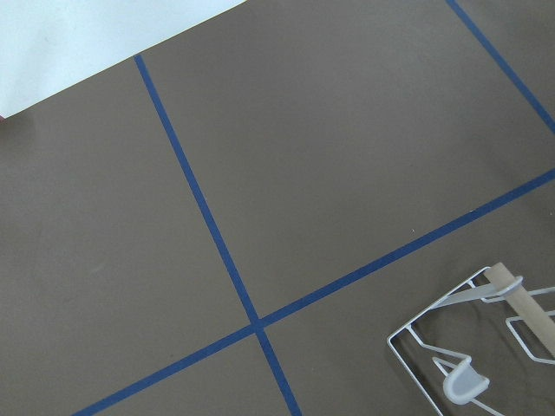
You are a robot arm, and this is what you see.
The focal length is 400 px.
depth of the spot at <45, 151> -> around 53.2 cm
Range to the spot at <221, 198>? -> around 48.4 cm
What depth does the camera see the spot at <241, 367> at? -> around 42.7 cm
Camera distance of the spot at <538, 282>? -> around 41.5 cm
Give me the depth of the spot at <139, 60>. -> around 55.6 cm
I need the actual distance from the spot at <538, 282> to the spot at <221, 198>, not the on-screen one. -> around 35.6 cm
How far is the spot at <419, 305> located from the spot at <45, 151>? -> around 50.2 cm
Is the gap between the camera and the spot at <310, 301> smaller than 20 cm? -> nope
